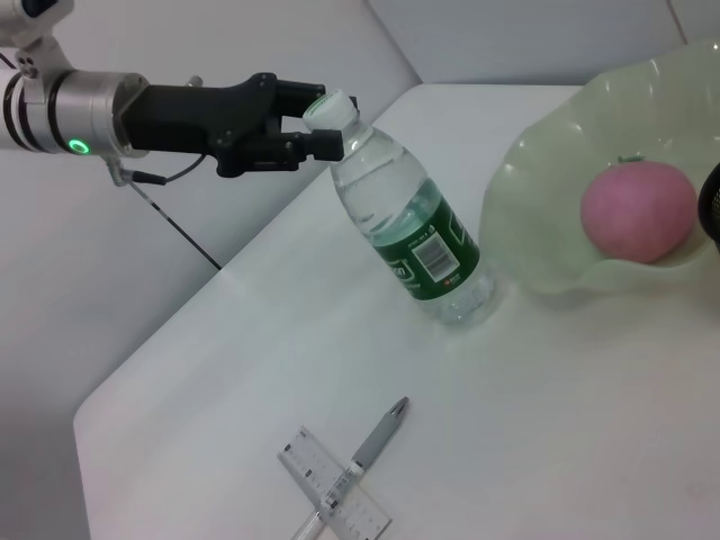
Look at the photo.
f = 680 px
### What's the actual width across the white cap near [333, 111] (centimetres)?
Approx. 3.0 cm.

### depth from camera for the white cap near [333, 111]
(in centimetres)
Approx. 40.2 cm.

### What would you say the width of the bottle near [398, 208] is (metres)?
Approx. 0.056 m.

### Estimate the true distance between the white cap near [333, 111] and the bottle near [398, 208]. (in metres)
Approx. 0.071 m.

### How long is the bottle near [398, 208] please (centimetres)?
Approx. 17.4 cm.

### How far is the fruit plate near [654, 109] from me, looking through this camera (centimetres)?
Approx. 48.5 cm.

